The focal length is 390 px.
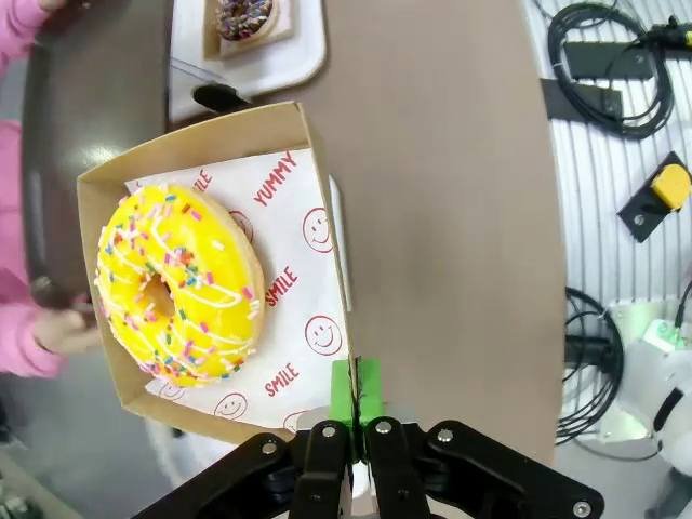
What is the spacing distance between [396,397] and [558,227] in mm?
287

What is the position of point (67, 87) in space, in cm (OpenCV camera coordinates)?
(-32.2, -20.6, 33.9)

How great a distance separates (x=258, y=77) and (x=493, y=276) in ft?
1.269

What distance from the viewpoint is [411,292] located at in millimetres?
458

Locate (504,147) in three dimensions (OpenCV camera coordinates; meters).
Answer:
(0.180, -0.132, 0.405)

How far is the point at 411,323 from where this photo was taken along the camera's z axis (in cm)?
46.2

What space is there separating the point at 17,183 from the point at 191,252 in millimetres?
636

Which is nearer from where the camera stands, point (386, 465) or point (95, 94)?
point (386, 465)

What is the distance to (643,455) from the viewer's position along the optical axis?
49.1cm

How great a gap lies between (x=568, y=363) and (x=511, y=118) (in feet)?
1.182

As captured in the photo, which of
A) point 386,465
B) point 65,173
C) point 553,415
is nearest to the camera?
point 386,465

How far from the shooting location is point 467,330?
17.40 inches

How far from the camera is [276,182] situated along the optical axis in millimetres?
166

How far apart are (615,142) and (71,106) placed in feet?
2.400

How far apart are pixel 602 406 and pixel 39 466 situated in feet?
12.636

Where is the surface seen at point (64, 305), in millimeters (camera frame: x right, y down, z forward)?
(-338, 49, 384)

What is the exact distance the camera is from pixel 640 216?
18.11 inches

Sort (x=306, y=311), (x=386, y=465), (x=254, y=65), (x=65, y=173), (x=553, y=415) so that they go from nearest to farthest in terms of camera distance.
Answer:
(x=386, y=465) → (x=306, y=311) → (x=65, y=173) → (x=553, y=415) → (x=254, y=65)

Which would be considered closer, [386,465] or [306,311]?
[386,465]

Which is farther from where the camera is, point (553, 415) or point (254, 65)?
point (254, 65)

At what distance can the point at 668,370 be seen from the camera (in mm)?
373

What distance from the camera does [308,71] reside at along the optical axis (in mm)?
437

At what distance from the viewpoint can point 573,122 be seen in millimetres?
491
